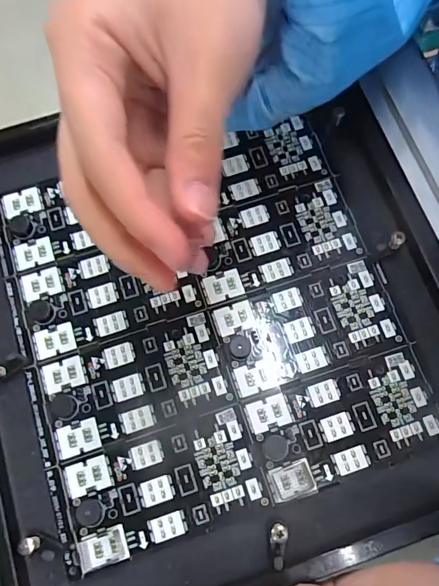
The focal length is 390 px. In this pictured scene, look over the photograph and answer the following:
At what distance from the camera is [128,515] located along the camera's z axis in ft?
0.613

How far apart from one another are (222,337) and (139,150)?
0.329 ft

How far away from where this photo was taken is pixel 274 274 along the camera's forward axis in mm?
233

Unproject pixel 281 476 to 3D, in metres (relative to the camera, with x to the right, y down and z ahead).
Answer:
(0.032, 0.094, 0.188)

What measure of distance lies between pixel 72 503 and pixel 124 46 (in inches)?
7.66

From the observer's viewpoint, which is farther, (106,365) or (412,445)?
(106,365)

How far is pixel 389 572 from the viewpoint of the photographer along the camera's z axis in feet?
0.498

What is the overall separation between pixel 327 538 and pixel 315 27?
21.4 cm

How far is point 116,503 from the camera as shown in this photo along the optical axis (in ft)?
0.622

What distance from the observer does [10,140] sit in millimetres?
273

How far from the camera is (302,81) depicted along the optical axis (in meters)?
0.175

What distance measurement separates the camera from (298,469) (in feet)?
0.619

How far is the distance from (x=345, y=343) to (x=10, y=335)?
0.188 meters

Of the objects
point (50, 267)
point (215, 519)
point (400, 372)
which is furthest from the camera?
point (50, 267)

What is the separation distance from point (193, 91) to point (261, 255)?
0.113m

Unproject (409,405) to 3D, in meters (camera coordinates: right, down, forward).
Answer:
(0.102, 0.060, 0.197)

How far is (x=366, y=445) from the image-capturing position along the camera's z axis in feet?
0.628

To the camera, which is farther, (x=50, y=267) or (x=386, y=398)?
(x=50, y=267)

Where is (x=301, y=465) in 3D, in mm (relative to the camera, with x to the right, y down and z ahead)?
(42, 89, 189)

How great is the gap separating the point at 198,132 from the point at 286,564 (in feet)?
0.601

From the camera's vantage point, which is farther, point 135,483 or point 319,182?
point 319,182

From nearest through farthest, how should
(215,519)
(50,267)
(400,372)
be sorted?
(215,519), (400,372), (50,267)

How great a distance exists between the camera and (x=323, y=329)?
218mm
